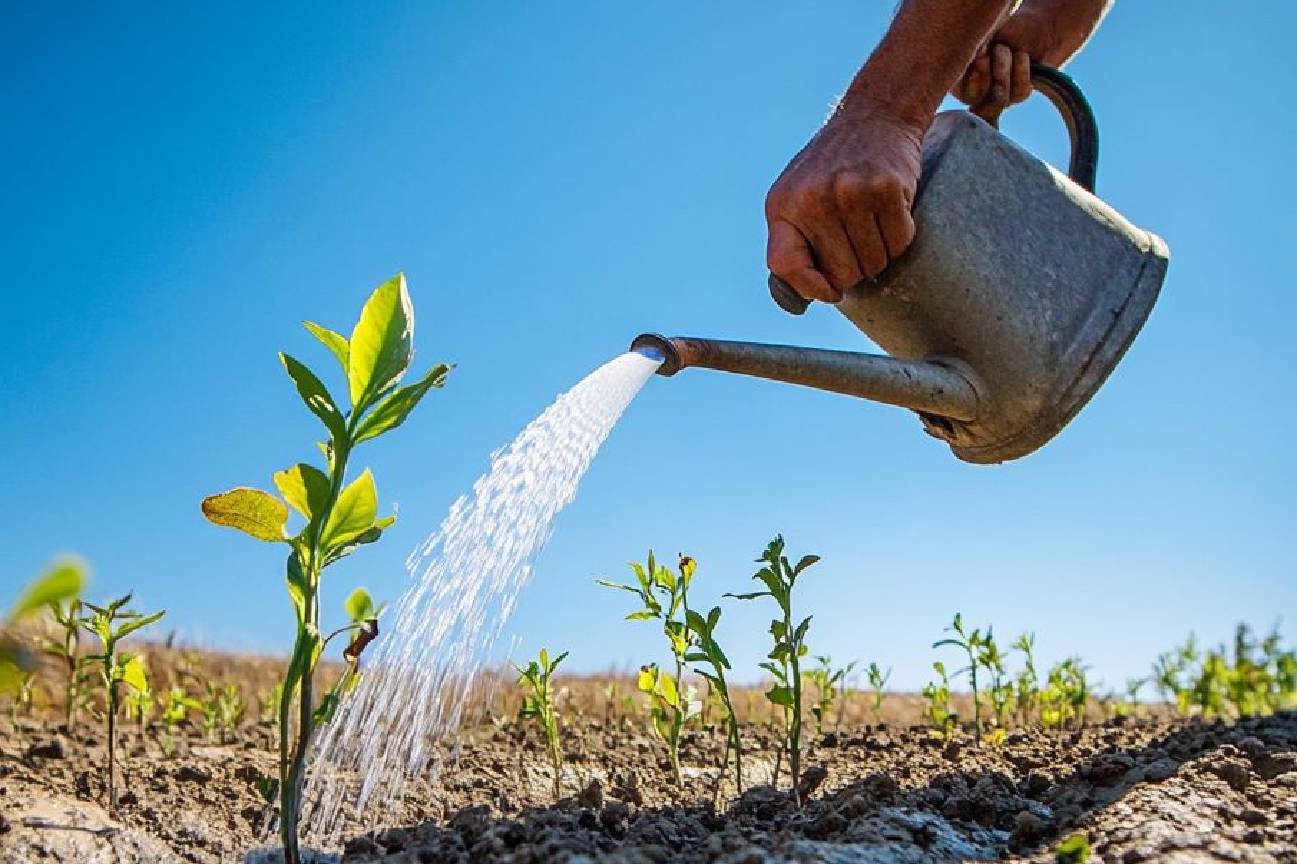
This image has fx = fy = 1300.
Between the watering can spout at column 831, row 371 and the young plant at column 328, row 509, the one closer to the camera is the young plant.
The depth of the watering can at column 980, row 294 is 78.8 cm.
The direct distance between the watering can at column 980, row 294 and the watering can spout at column 831, row 371 works out to 13.0 cm.
